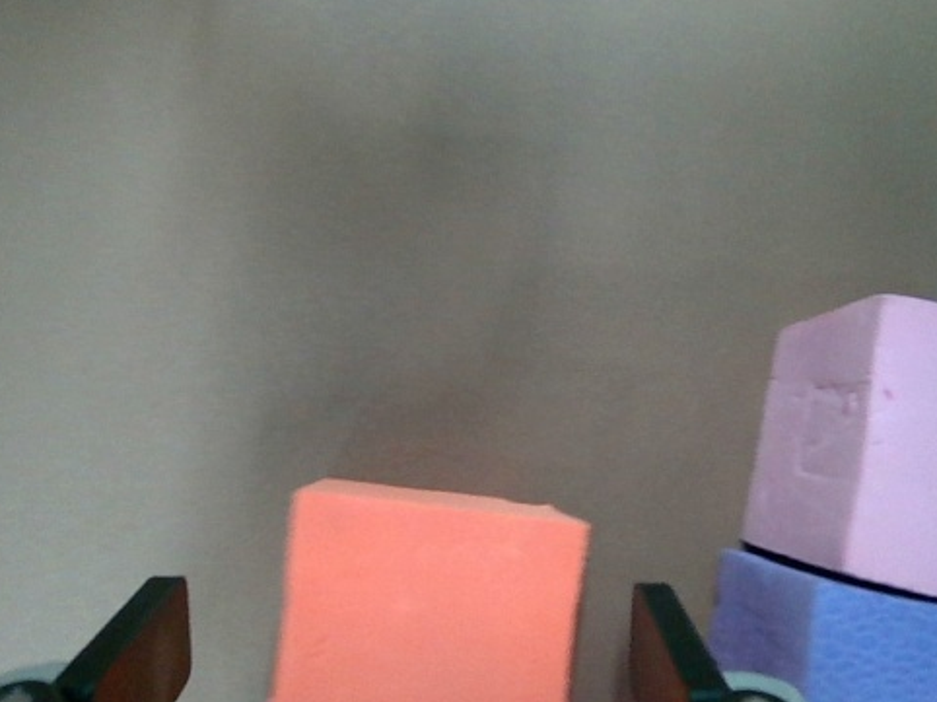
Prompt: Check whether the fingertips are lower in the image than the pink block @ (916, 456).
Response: yes

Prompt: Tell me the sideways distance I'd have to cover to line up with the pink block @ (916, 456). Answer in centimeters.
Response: right by 11.0

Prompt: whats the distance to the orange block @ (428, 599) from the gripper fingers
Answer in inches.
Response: 1.3

